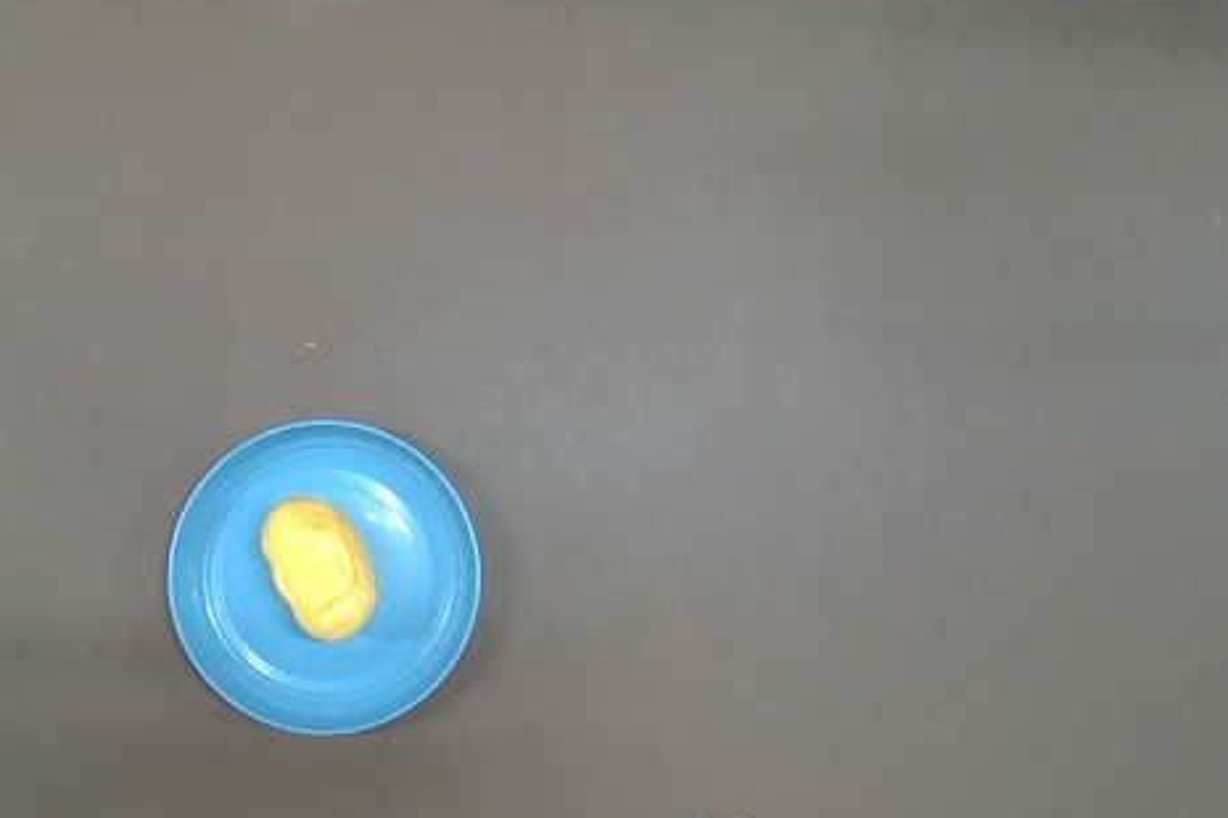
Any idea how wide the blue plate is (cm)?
My estimate is 19.5 centimeters.
